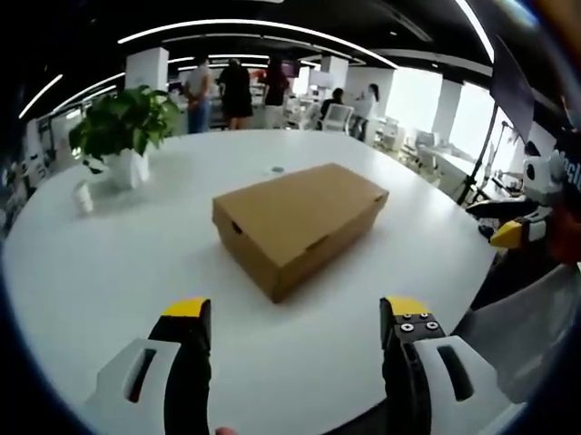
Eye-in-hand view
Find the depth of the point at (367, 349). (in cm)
19.7 cm
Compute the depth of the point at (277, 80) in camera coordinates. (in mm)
2324 mm
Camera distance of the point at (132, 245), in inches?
10.6 in
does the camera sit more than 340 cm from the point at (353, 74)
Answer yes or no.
Yes
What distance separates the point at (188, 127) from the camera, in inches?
90.9 in
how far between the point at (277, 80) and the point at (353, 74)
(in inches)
187.9 in
